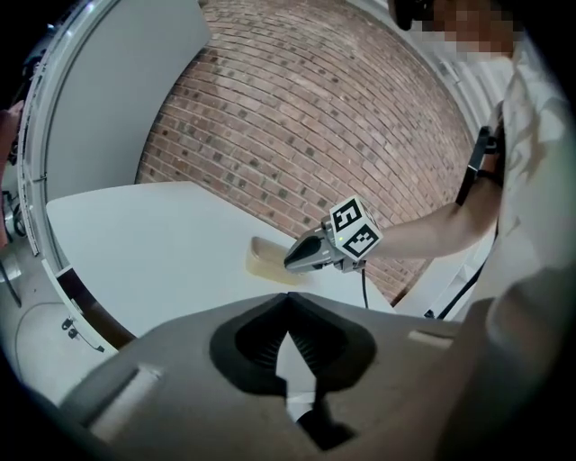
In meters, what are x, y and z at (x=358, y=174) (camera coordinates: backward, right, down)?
(-0.634, 0.364, -0.286)

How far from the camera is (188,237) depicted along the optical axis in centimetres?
27.9

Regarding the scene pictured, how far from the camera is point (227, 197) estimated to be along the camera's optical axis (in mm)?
629

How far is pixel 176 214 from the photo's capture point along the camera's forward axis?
31.4 cm

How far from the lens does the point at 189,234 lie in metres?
0.289

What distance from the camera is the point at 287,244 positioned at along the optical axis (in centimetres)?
59.9

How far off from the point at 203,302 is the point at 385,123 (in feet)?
3.414

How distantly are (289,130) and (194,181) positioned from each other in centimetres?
52.6

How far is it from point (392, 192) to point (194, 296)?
97.3 centimetres

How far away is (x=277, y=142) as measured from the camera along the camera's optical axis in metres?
0.563

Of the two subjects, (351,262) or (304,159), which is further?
(304,159)

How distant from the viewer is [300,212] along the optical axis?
2.234ft

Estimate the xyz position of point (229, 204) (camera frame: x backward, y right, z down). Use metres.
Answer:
(-0.618, -0.282, -0.117)

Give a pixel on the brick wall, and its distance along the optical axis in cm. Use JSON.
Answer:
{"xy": [298, 117], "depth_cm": 52.7}

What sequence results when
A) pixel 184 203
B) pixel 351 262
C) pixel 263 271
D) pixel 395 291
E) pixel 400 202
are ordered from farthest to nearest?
pixel 395 291
pixel 400 202
pixel 184 203
pixel 263 271
pixel 351 262

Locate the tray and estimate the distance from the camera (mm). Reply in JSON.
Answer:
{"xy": [269, 261], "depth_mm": 309}

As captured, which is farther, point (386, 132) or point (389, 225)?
point (389, 225)

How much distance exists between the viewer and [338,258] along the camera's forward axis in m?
0.257

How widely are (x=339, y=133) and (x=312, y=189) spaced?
314mm
